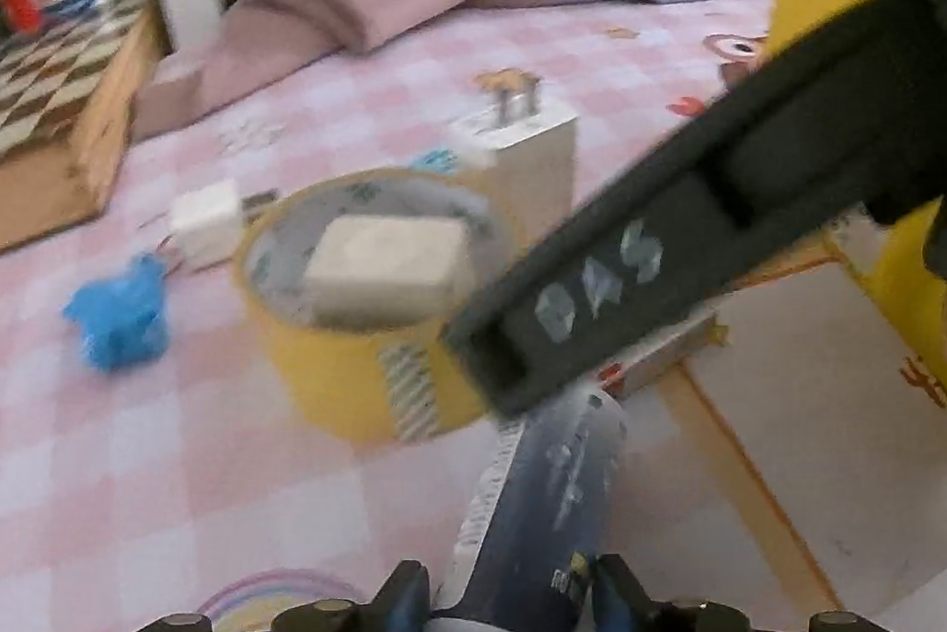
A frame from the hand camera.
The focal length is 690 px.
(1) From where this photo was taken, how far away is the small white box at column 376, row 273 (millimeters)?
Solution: 178 mm.
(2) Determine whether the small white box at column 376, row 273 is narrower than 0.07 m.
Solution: Yes.
